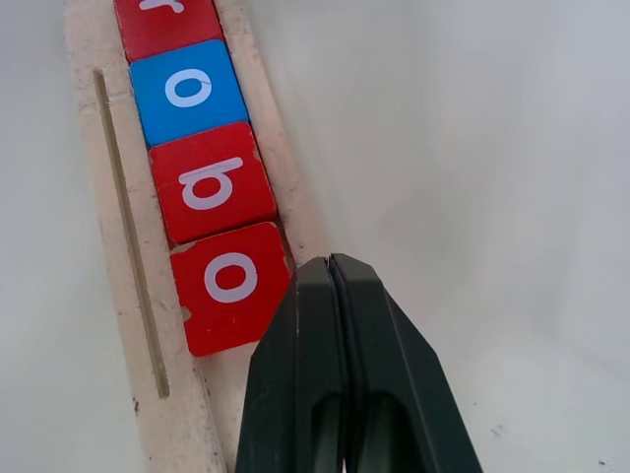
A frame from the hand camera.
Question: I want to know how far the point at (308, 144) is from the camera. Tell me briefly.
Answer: The camera is 12.8 centimeters from the point at (308, 144).

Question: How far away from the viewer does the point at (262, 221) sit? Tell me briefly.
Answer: Looks like 10.8 centimeters.

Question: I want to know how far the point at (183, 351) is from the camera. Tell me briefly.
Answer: Somewhere near 10.2 centimeters.

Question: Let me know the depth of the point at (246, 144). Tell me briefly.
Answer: That's 11.3 centimeters.

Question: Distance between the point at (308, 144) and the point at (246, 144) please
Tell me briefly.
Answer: Roughly 2.3 centimeters.

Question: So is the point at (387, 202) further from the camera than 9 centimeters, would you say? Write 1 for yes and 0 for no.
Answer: 1

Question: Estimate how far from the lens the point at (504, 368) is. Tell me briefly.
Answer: That's 10.9 centimeters.

